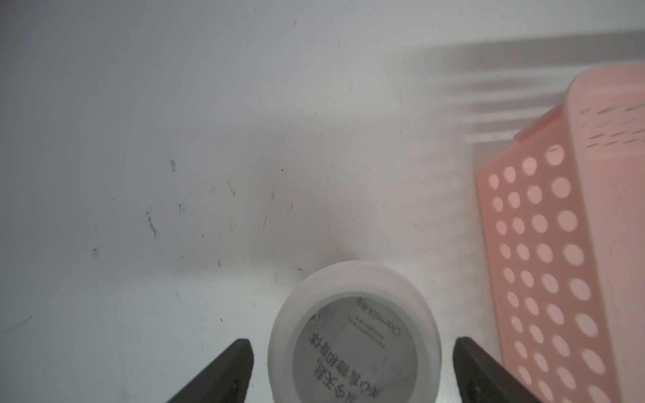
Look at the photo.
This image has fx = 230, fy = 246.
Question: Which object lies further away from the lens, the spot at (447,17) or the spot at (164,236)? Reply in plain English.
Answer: Of the pair the spot at (447,17) and the spot at (164,236), the one farther out is the spot at (447,17).

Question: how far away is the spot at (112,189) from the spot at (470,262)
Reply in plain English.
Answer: From the spot at (470,262) to the spot at (112,189) it is 272 millimetres.

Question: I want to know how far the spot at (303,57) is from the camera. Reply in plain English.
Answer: The spot at (303,57) is at a depth of 186 millimetres.

